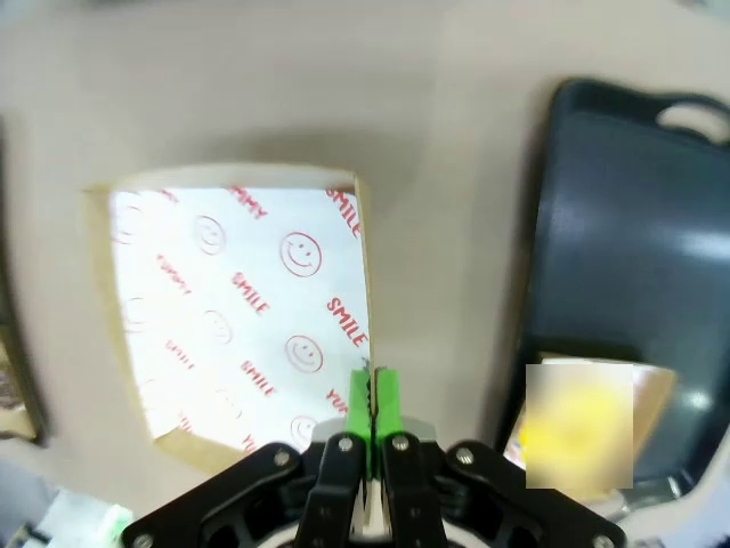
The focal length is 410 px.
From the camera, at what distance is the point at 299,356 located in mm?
166

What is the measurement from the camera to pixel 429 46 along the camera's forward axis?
9.70 inches

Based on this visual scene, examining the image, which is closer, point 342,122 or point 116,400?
point 342,122

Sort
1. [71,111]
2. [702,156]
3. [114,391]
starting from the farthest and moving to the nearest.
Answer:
[114,391] > [71,111] > [702,156]

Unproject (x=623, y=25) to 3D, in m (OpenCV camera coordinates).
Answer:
(0.194, -0.193, 0.225)

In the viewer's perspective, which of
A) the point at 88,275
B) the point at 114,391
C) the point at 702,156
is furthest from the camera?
the point at 114,391

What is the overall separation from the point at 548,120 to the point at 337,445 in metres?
0.258

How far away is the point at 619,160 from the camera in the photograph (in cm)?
25.5

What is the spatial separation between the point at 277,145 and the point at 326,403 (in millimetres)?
187

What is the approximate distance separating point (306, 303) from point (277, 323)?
1.7 centimetres

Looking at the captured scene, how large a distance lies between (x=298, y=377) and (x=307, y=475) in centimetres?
7.7

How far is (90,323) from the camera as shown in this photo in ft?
1.099

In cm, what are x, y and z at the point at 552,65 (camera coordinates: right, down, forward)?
(13.1, -15.2, 24.3)

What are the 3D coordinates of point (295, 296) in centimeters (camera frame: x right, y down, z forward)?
(-2.7, 0.5, 15.7)

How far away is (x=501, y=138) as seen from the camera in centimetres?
26.3

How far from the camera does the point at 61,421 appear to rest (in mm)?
384

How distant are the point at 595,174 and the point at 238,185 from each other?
0.801ft

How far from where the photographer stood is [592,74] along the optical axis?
0.241 metres

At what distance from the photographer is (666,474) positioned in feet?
1.136

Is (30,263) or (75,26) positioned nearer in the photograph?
(75,26)

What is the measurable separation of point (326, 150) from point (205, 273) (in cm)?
14.5

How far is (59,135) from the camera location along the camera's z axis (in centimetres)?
27.9

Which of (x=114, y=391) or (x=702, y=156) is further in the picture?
(x=114, y=391)
